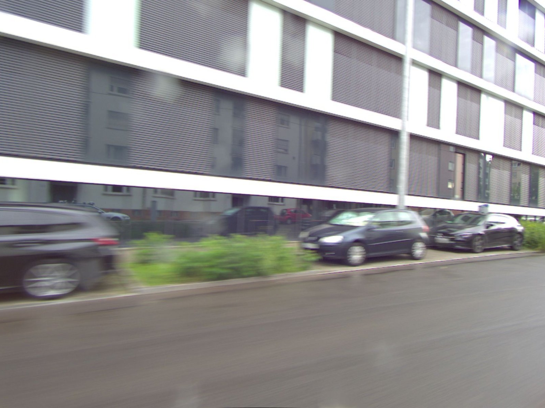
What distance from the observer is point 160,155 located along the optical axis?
36.0ft

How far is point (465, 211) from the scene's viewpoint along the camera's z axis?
20.2 metres

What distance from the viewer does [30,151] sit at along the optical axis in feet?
29.9

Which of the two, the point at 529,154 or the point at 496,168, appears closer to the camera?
the point at 496,168

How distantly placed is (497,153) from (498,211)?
147 inches

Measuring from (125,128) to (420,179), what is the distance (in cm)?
1497

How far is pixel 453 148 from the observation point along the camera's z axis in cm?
1997

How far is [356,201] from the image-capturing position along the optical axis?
15881mm

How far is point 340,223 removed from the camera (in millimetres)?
9589

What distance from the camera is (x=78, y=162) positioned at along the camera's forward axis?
31.0ft

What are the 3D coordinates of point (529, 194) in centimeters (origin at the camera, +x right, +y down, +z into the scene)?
(1887, -68, 2525)

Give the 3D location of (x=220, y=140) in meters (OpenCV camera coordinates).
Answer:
(-1.87, -2.21, 12.05)

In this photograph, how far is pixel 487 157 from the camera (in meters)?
22.0

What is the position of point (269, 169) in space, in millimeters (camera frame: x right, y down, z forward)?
(-118, -1321, 13257)

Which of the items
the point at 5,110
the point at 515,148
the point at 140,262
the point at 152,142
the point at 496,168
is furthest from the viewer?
the point at 515,148

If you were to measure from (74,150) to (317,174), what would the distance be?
9129 mm

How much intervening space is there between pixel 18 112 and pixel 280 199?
97.1 feet

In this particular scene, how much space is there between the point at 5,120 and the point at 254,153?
768 centimetres

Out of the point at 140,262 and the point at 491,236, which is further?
the point at 491,236

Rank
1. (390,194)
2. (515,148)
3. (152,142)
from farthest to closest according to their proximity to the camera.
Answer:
(515,148), (390,194), (152,142)

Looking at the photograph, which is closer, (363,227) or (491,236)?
(363,227)

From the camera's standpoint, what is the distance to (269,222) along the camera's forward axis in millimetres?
13403

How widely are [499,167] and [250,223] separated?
19.3 m
